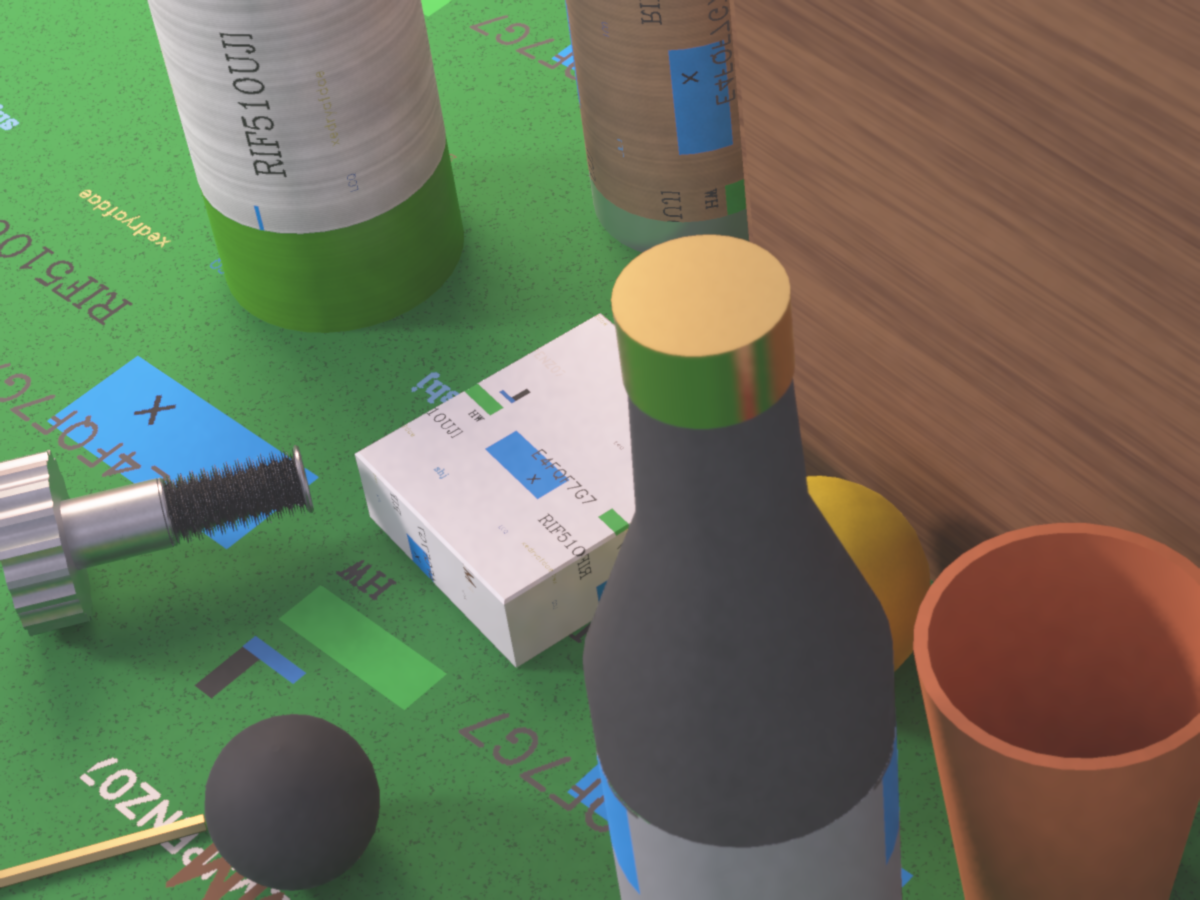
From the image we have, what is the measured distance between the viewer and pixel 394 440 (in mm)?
706

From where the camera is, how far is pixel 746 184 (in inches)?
26.08

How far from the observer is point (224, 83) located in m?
0.72

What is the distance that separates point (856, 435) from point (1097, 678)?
109 millimetres

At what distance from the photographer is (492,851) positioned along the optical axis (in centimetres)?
63.9

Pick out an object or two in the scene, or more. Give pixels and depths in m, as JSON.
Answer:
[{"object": "bolt", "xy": [120, 525], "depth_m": 0.690}, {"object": "bottle", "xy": [734, 613], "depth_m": 0.461}]

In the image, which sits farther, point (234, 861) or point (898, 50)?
point (234, 861)

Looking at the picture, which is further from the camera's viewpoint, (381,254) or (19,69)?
(19,69)

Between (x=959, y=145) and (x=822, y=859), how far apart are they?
6.55 inches

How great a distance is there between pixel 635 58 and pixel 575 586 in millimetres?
160

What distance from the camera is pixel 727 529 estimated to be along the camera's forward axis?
450 mm

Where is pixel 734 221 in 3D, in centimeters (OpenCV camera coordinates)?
(4.1, -6.9, 77.9)

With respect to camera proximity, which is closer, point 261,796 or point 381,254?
point 261,796

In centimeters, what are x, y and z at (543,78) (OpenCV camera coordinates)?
(-1.9, -12.4, 85.8)

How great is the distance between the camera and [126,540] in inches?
27.20

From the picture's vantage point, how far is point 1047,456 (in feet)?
1.99

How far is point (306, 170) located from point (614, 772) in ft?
0.95

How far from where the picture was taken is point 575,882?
630 mm
